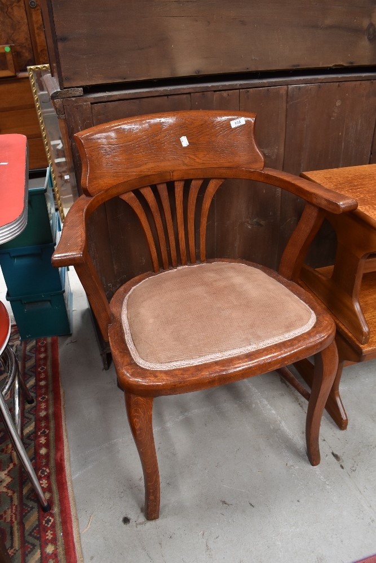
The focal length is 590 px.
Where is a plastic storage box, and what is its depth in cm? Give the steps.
Location: (44, 312)
Edge pixels: (17, 325), (71, 299)
Span in the image = √((71 - 17)² + (325 - 299)²) = 60 px
Real span ≈ 18.1 cm
Distance from the camera = focal length × real span / span in the image = 590 × 18.1 / 60 = 178.0 cm
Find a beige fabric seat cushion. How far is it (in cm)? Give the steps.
Location: (208, 314)
Edge pixels: (123, 324), (306, 305)
Span in the image = √((306 - 123)² + (324 - 305)²) = 184 px
Real span ≈ 37.1 cm
Distance from the camera = focal length × real span / span in the image = 590 × 37.1 / 184 = 119.0 cm
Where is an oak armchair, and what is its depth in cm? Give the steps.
Location: (194, 288)
Edge pixels: (151, 116), (312, 463)
Span in the image = √((312 - 151)² + (463 - 116)²) = 383 px
Real span ≈ 81.4 cm
Distance from the camera = focal length × real span / span in the image = 590 × 81.4 / 383 = 125.4 cm
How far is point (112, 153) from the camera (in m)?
1.298
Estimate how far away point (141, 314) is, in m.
1.226
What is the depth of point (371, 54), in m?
1.521
